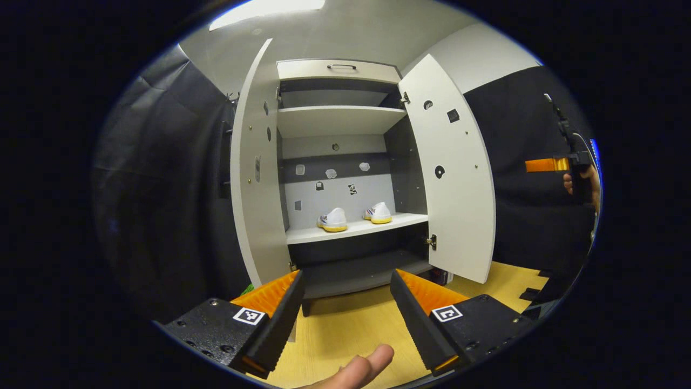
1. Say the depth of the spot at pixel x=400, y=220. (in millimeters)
I'd say 537 millimetres.
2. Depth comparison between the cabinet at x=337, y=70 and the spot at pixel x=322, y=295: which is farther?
That's the cabinet at x=337, y=70.
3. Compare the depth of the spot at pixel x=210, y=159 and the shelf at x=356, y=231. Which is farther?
The spot at pixel x=210, y=159 is more distant.
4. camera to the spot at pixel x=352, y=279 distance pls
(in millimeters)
About 490 millimetres.
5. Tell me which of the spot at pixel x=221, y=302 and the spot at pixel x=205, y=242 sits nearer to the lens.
Looks like the spot at pixel x=221, y=302.
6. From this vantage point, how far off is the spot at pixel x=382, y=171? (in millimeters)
I'd estimate 781 millimetres.
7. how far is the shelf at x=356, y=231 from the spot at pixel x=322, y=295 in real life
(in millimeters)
It's about 239 millimetres.
